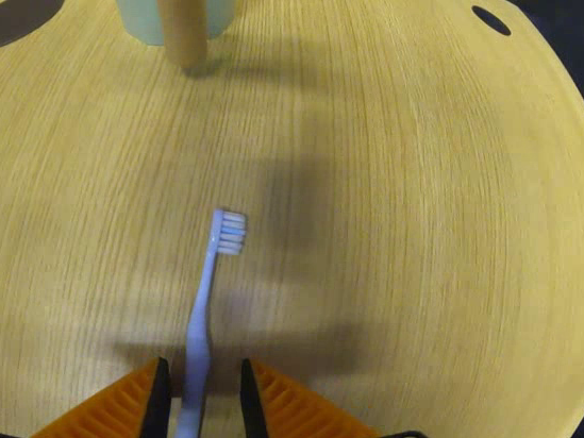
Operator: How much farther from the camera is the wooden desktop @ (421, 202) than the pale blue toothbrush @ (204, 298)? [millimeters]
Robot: 40
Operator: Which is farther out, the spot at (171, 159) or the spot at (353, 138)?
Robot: spot at (353, 138)
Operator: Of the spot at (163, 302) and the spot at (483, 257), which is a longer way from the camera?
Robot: spot at (483, 257)
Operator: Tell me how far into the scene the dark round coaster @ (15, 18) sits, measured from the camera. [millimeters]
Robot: 161
